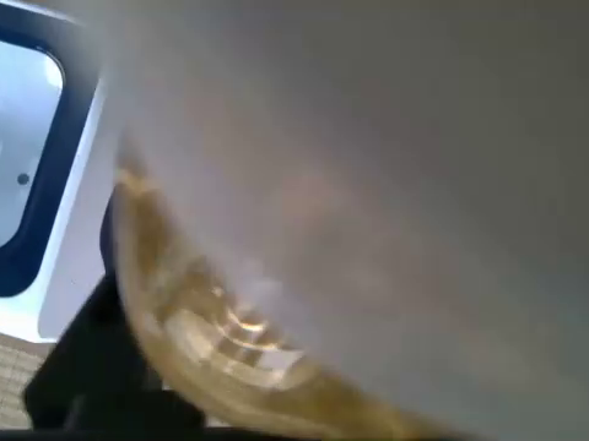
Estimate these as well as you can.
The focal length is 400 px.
Give me the range from the camera to the surface at (0, 420). Reply in plain English. -> 144mm.
What's the camera depth reading for the surface at (12, 380)? Reply in plain English. -> Estimated at 147mm.
What's the z-distance of the surface at (65, 109) from the camera? Reply in plain English. -> The depth is 91mm.
Please determine how far apart the surface at (0, 420) and the surface at (12, 380) are. Reply in plain English. -> Around 15mm, point to point.
The surface at (42, 32) — depth? Reply in plain English. -> Its depth is about 90mm.
The surface at (65, 109) and the surface at (42, 32): distance? Reply in plain English. -> My estimate is 19mm.
